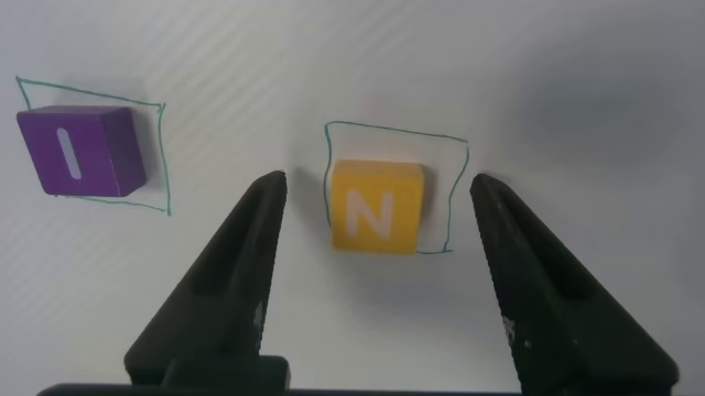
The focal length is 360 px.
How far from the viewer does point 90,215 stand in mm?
145

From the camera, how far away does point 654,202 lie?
0.129m

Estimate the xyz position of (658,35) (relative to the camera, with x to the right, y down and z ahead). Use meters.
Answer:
(0.094, -0.051, 0.107)

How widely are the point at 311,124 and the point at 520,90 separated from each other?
7.0cm

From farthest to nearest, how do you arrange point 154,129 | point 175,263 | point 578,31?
point 175,263 → point 154,129 → point 578,31

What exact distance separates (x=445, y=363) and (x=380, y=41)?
0.469 feet

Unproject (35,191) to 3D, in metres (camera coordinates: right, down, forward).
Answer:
(-0.126, -0.004, 0.141)

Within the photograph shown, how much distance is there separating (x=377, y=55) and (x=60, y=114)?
0.103 metres

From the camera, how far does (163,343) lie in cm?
6.8

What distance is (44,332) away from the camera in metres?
0.173

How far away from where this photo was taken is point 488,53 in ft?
0.368

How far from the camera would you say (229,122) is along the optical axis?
0.413 ft

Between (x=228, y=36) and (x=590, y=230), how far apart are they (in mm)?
147

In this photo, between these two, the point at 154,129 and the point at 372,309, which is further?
the point at 372,309

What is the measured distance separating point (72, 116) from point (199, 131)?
3.8cm

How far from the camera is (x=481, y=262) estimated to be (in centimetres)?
14.4

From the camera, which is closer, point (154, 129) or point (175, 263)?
point (154, 129)

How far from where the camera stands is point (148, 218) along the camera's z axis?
14.4cm

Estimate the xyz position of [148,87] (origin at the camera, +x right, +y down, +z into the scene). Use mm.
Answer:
(-69, -39, 122)

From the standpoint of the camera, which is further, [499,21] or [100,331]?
[100,331]

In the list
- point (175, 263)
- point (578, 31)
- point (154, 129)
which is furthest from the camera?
point (175, 263)

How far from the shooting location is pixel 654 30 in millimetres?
107

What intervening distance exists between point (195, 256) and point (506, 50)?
140 millimetres
